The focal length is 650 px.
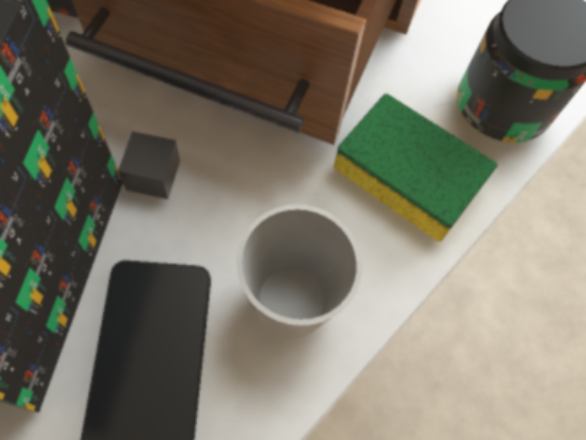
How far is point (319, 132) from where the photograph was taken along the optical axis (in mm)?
459

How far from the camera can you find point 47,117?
309mm

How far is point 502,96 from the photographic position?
1.445 ft

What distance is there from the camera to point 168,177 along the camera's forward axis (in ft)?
1.455

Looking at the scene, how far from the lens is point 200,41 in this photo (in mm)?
413

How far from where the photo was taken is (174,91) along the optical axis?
492 millimetres

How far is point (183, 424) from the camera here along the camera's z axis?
396mm

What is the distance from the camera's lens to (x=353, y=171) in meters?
0.456

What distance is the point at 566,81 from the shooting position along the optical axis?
419 mm
